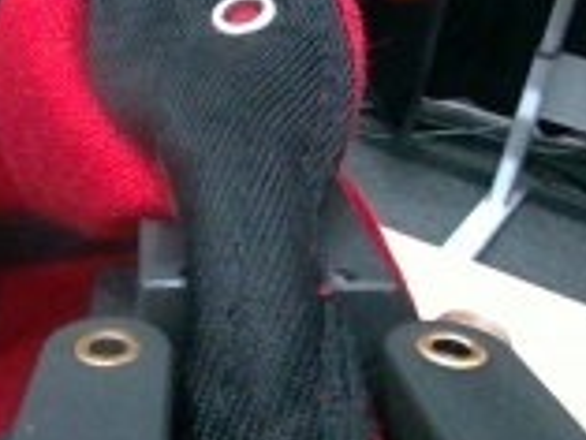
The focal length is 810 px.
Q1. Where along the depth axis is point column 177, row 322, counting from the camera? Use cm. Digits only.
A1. 8.5

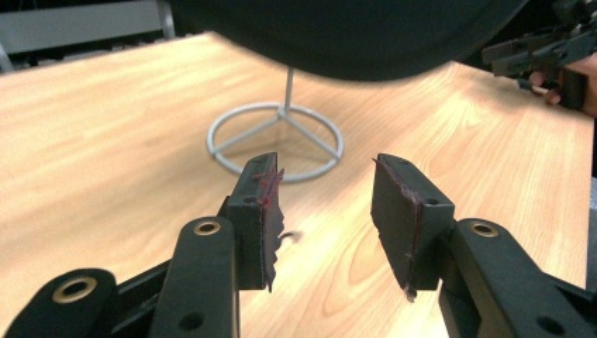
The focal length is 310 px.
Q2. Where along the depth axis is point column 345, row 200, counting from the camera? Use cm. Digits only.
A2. 25.3

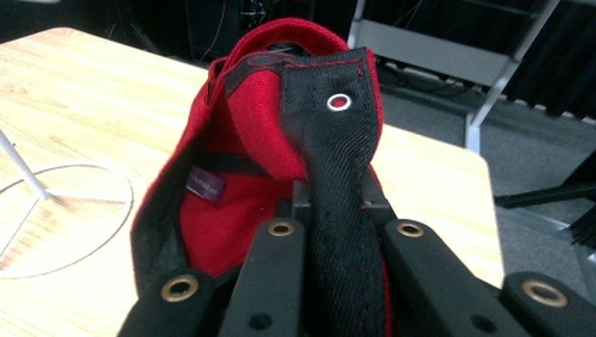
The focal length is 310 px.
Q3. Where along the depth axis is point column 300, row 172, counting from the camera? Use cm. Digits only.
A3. 9.8

